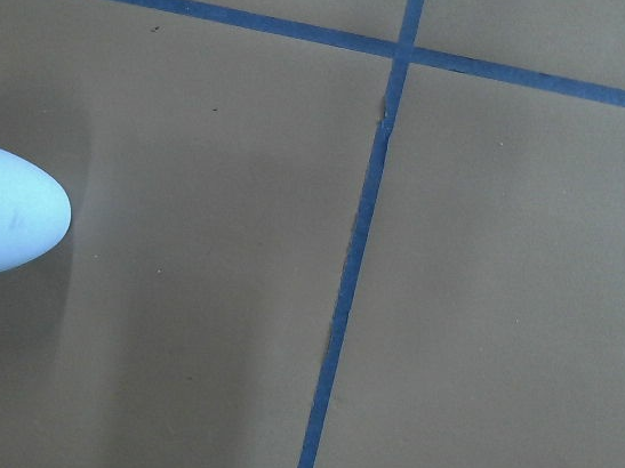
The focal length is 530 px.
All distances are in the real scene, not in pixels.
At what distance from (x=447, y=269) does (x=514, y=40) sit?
0.149 meters

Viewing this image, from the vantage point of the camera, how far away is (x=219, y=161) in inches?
13.40

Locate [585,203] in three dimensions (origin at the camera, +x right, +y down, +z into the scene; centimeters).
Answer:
(17.1, -1.9, 33.7)

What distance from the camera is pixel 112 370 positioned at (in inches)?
13.56

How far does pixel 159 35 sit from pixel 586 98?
10.73 inches

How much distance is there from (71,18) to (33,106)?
0.062 meters

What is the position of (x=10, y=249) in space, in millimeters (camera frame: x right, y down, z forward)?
(-155, 8, 266)

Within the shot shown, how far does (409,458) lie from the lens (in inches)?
13.46

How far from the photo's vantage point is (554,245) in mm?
338

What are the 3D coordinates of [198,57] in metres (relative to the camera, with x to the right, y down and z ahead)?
(-0.074, -0.114, 0.339)

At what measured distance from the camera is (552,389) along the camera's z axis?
33.9 centimetres

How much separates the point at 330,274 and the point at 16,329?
0.699 ft

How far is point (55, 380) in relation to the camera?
0.345m

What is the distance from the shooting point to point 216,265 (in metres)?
0.342

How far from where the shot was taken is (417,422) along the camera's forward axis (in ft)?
1.120

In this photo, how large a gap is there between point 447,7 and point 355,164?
0.371 feet

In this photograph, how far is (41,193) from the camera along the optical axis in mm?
296
